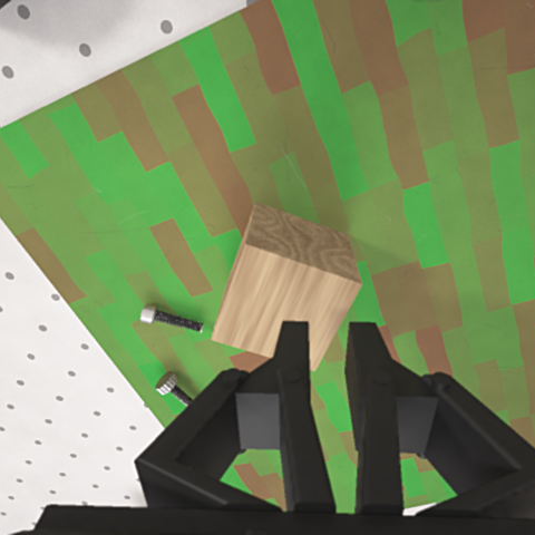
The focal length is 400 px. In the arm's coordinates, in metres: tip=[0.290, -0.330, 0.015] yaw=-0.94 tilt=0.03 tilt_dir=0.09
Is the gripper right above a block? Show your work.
Block: at (287, 283)
Where the gripper would land: (323, 314)
Error right in the image ≈ -0.014 m
Error up in the image ≈ 0.013 m
Image right, in the arm's axes = (cos(yaw), sin(yaw)) = (cos(-0.94), sin(-0.94)) = (0.590, -0.808)
Image up, in the arm's axes = (-sin(yaw), cos(yaw)) = (0.808, 0.590)
Move = error right * image right + error up * image up = -0.014 * (0.590, -0.808) + 0.013 * (0.808, 0.590) = (0.002, 0.019) m
Goal = tip + move = (0.290, -0.330) + (0.002, 0.019) = (0.292, -0.311) m
Distance to move = sqrt(0.002^2 + 0.019^2) = 0.019 m
Lined up (within 0.02 m)? 0.019 < 0.02, so yes
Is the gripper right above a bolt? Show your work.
Bolt: at (167, 318)
Where the gripper would land: (323, 314)
Error right in the image ≈ -0.072 m
Error up in the image ≈ -0.029 m
Image right, in the arm's axes = (cos(yaw), sin(yaw)) = (cos(-0.94), sin(-0.94)) = (0.590, -0.808)
Image up, in the arm's axes = (-sin(yaw), cos(yaw)) = (0.808, 0.590)
Move = error right * image right + error up * image up = -0.072 * (0.590, -0.808) + (-0.029) * (0.808, 0.590) = (-0.066, 0.041) m
Goal = tip + move = (0.290, -0.330) + (-0.066, 0.041) = (0.224, -0.289) m
Distance to move = sqrt((-0.066)^2 + 0.041^2) = 0.078 m
Lined up (within 0.02 m)? 0.078 >= 0.02, so no
